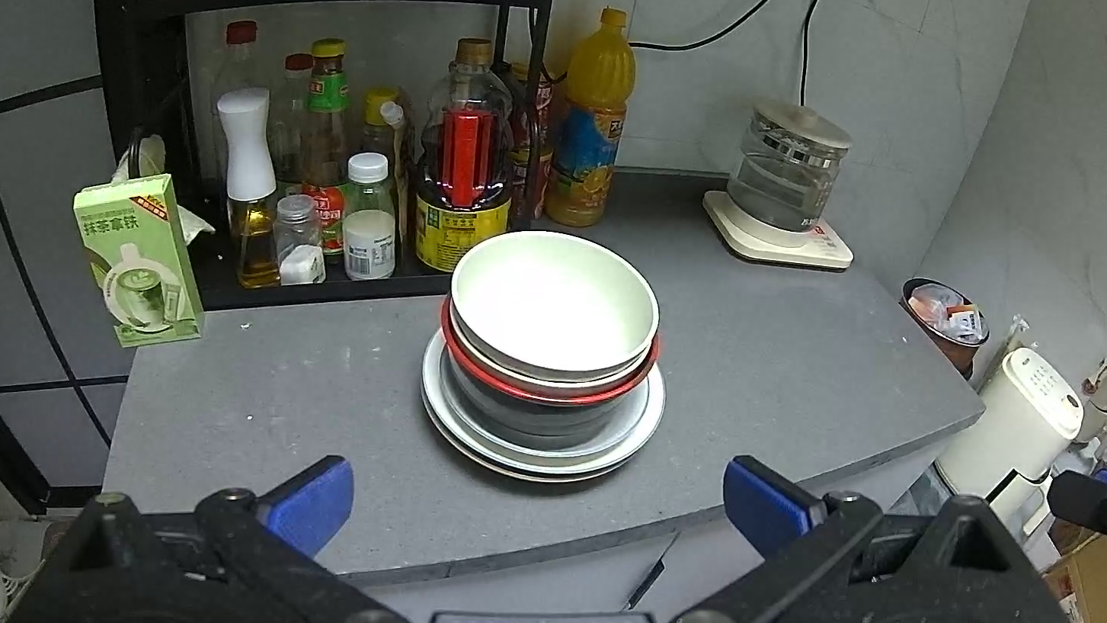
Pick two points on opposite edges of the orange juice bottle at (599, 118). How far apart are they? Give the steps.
Actual size ≈ 7.1 cm
Edge pixels: (563, 112), (623, 122)
Size in the image = √((623 - 563)² + (122 - 112)²) = 61 px
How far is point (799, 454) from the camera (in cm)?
48.0
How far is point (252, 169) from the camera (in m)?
0.452
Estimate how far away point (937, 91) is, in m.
0.827
